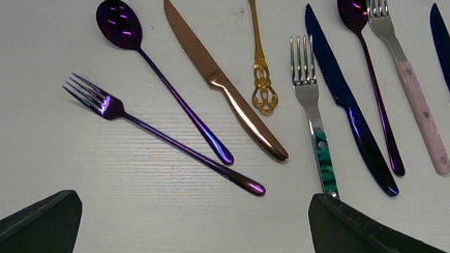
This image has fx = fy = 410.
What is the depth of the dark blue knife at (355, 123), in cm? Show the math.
True span ≈ 19.8 cm
Endpoints: (305, 18), (391, 196)
Span in pixels = sqrt((391 - 305)^2 + (196 - 18)^2) = 198 px
Depth = focal length * true span / span in pixels = 410 * 19.8 / 198 = 41.0 cm
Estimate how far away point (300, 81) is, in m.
0.398
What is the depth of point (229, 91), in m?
0.395
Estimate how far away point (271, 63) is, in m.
0.407
